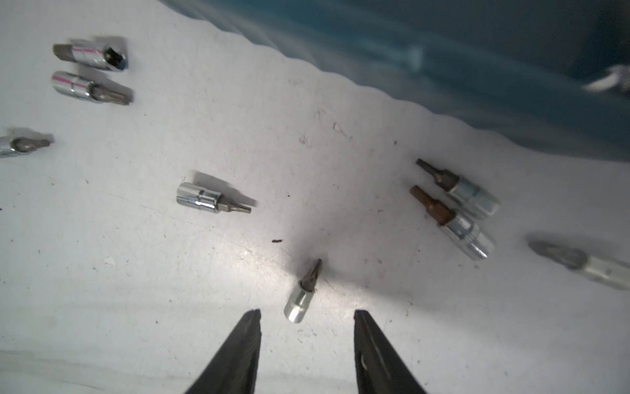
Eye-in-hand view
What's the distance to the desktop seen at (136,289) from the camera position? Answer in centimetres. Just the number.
13.9

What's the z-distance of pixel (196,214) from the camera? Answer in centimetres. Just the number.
12.3

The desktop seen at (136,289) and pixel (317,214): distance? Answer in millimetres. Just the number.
124

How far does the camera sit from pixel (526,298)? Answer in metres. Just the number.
0.100

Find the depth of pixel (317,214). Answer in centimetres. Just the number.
11.1

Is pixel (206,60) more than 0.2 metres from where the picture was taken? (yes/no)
No.

